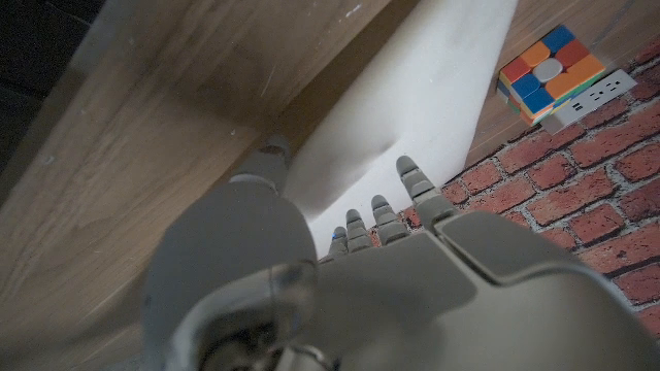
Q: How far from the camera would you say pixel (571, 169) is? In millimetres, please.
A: Looks like 571 millimetres.
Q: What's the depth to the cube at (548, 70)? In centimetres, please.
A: It's roughly 21.7 centimetres from the lens.
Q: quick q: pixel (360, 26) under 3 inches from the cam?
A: No
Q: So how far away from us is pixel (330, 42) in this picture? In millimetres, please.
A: It's roughly 121 millimetres from the lens.
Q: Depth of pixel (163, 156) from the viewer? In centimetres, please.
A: Maybe 13.3 centimetres.
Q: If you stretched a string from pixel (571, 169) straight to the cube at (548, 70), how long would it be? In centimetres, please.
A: ~53.9 centimetres
